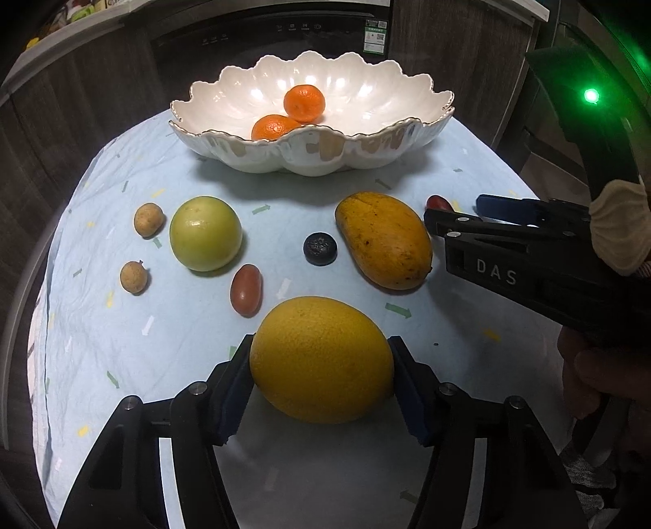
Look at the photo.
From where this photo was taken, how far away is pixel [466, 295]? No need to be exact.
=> Along the camera's viewing axis, pixel [466, 295] is 143 millimeters out.
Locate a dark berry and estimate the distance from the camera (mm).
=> [320, 248], 151 millimeters
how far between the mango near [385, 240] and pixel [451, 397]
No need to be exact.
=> In the real scene, the mango near [385, 240] and pixel [451, 397] are separated by 84 millimeters, point to point.
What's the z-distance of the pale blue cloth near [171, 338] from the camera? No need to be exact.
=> The pale blue cloth near [171, 338] sits 128 millimeters from the camera.
